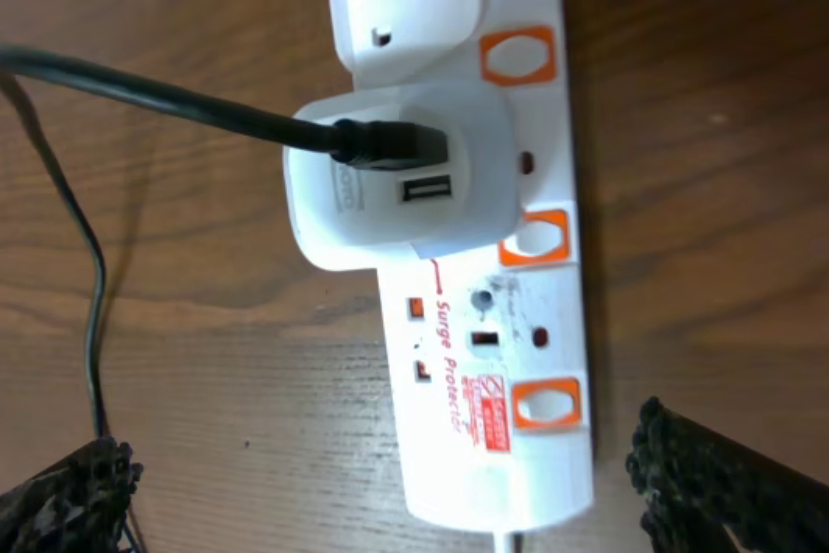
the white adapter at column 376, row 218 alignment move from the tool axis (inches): right: 0.2, then up: 1.1
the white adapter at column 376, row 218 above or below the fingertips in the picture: above
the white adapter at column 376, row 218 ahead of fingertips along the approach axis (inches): 2.3
